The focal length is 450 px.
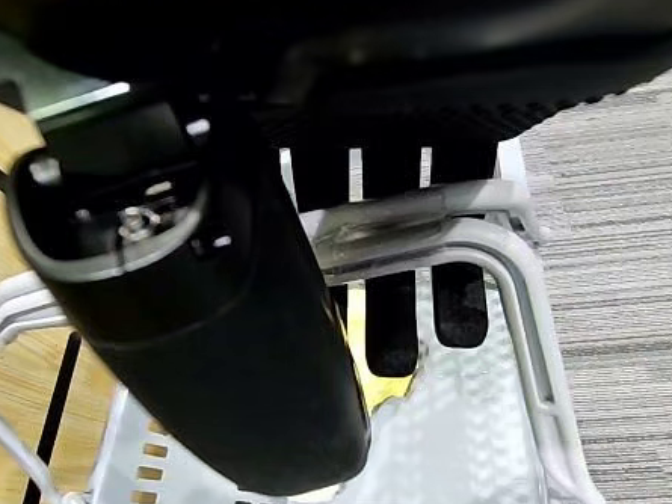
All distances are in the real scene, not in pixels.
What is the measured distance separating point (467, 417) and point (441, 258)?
35.0 cm

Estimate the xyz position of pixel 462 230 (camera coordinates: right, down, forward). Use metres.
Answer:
(0.027, -0.005, 0.098)

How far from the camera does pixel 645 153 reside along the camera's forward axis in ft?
2.609

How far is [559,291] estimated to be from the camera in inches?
26.29

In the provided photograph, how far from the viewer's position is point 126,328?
0.063 metres

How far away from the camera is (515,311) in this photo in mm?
106

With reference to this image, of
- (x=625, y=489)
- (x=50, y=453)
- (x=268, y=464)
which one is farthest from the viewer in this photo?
(x=625, y=489)

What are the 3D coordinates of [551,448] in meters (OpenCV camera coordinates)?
(0.060, 0.055, 0.120)

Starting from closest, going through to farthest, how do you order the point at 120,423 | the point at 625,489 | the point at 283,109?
the point at 283,109, the point at 120,423, the point at 625,489

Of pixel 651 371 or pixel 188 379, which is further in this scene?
pixel 651 371

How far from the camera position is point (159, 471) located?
0.932 feet

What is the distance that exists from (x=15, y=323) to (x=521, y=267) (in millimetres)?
165

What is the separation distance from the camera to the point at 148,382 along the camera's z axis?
0.236ft

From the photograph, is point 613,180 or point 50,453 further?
point 613,180

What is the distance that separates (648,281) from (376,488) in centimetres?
52.8

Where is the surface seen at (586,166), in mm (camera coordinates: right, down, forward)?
(441, -149, 798)

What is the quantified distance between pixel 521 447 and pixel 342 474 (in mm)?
335

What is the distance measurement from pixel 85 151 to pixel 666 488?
67.2cm

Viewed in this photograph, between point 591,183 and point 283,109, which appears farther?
point 591,183

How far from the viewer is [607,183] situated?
771mm

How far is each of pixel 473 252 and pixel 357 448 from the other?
2.19 inches

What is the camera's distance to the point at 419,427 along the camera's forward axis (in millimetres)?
408

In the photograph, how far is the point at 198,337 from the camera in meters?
0.066
